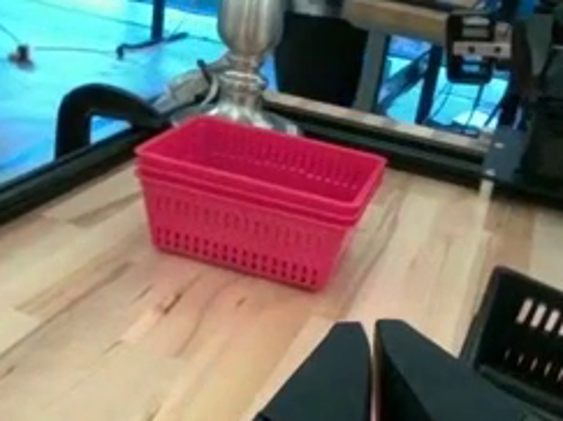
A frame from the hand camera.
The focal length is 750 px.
Input: Tell me the distance from the viewpoint to the spot at (61,382).
Output: ~15.3 inches
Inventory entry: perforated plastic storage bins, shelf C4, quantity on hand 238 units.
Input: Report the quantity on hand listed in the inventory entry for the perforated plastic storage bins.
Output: The inventory entry lists 238 units on hand.
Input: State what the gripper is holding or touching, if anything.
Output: Nothing that can be seen
Input: Of the spot at (422,200) and the spot at (429,325), which is a longer way from the camera?
Output: The spot at (422,200)
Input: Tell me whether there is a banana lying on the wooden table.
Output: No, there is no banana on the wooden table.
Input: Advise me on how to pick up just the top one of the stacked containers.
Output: Grip the top one by its rim and lift it straight up slowly, so that the ones nested beneath it stay put.
Input: From where the camera sits, does the red baskets at (253,200) lie nearer than the spot at (63,1)?
Output: Yes
